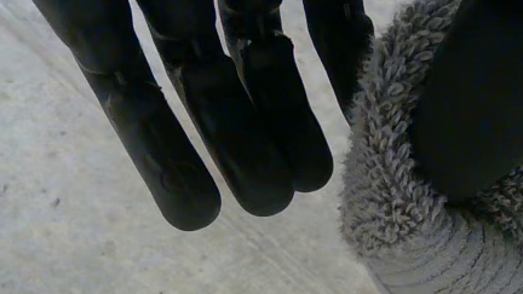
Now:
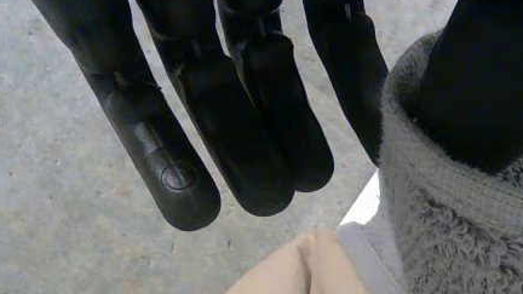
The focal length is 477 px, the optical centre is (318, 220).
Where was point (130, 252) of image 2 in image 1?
out of view
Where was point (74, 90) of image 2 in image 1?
out of view
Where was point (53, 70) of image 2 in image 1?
[116, 285]
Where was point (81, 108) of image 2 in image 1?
out of view
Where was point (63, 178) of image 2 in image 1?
out of view
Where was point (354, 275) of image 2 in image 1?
out of view
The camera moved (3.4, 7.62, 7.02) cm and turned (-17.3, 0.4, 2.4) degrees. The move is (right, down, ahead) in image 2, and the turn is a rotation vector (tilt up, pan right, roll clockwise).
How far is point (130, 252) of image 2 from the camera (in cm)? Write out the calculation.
Match in image 1: out of view, so can't triangulate
Depth ≈ 54.0 cm
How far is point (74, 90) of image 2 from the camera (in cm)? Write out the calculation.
Match in image 1: out of view, so can't triangulate
Depth ≈ 51.5 cm
